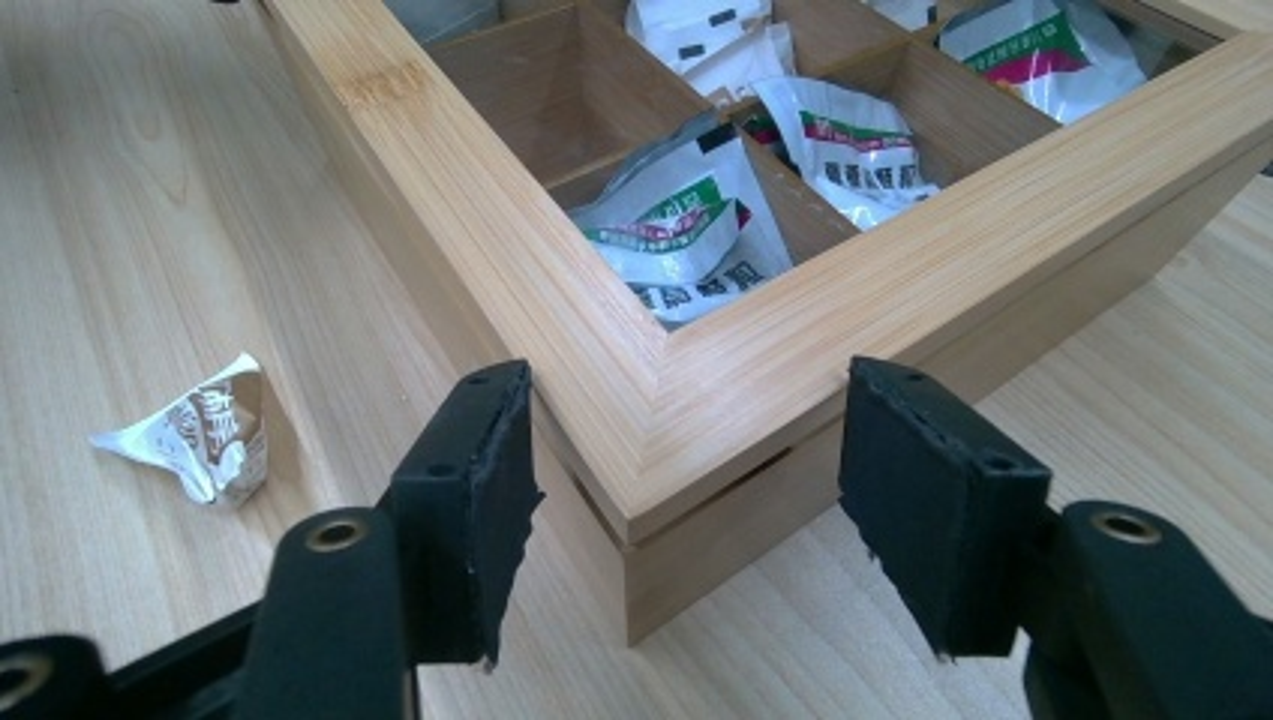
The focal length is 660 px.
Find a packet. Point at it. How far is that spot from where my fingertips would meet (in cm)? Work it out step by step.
Where the fingertips would meet: pixel (687, 398), depth ~ 11.2 cm
Packet: pixel (199, 439), depth ~ 17.2 cm
Forward = object depth - fingertip depth = 17.2 - 11.2 = 6.0 cm
Right of the fingertips ~ -12.4 cm
Down from the fingertips ~ 1.5 cm
Total distance = sqrt(forward**2 + right**2 + down**2) = sqrt(6.0**2 + (-12.4)**2 + 1.5**2) = 13.9 cm
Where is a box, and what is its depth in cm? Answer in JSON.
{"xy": [692, 412], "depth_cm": 8.8}
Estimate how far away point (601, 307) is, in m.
0.097
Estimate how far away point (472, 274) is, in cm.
10.1
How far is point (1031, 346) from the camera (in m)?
0.191
